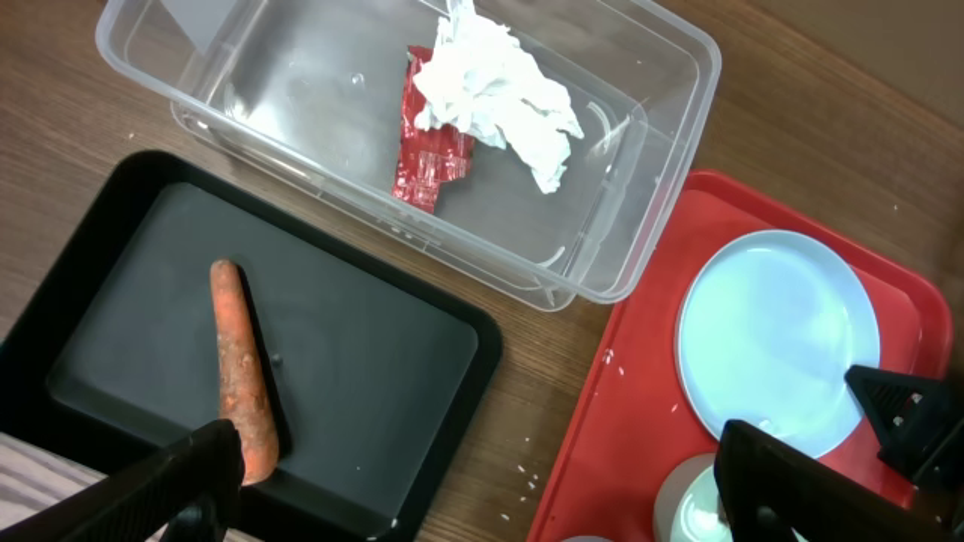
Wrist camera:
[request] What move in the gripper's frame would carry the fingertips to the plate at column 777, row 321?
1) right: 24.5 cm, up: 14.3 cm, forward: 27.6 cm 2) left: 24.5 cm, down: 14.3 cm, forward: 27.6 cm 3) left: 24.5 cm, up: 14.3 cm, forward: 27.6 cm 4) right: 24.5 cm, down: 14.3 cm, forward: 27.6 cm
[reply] 4)
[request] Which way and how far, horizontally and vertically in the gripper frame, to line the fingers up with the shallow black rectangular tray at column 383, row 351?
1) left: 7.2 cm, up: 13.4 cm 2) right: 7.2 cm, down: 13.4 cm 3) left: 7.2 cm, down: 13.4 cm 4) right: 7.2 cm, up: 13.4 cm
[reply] 3)
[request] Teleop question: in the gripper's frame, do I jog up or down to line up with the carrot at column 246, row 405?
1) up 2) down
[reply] 2)
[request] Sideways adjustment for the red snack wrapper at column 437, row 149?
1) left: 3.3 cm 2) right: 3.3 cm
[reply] 1)
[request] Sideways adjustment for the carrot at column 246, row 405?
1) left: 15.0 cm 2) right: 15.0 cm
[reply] 1)
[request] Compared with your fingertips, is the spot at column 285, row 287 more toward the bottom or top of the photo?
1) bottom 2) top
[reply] 2)
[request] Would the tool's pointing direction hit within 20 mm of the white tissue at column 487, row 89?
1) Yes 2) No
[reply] 2)
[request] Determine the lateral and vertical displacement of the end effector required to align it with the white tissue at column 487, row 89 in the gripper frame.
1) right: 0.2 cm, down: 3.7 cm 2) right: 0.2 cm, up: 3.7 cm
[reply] 2)
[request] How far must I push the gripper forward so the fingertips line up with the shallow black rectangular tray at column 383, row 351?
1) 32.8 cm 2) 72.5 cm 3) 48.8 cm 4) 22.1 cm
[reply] 4)
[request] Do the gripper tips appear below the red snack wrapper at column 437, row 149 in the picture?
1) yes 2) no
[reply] 1)
